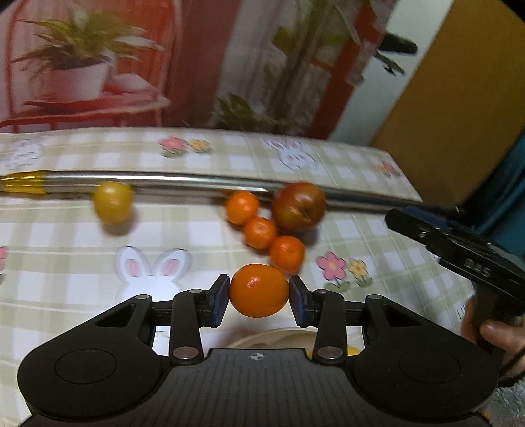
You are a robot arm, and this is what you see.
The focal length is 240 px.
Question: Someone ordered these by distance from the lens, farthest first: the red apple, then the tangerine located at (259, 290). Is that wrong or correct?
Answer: Correct

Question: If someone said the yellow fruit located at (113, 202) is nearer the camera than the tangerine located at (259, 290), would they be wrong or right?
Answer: Wrong

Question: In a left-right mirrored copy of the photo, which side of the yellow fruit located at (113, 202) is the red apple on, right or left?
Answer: Left

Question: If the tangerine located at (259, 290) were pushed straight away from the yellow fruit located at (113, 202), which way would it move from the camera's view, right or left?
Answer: Right

